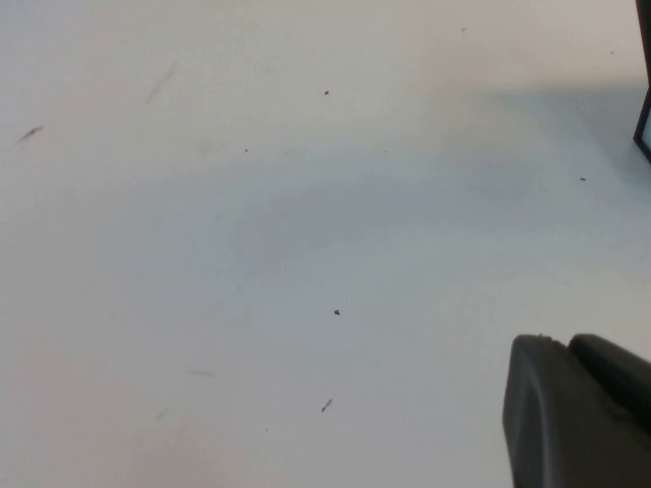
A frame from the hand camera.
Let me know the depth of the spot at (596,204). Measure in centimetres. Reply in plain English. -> The spot at (596,204) has a depth from the camera of 30.3 centimetres.
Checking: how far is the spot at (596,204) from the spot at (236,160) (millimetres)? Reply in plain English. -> The distance of the spot at (596,204) from the spot at (236,160) is about 196 millimetres.
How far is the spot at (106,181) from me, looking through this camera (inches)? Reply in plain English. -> The spot at (106,181) lies at roughly 14.2 inches from the camera.
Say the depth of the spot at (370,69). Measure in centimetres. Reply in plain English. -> Relative to the camera, the spot at (370,69) sits at a depth of 41.4 centimetres.
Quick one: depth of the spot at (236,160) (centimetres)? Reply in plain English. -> Looking through the camera, the spot at (236,160) is about 36.1 centimetres away.
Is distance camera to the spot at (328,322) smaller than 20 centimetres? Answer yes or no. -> No.
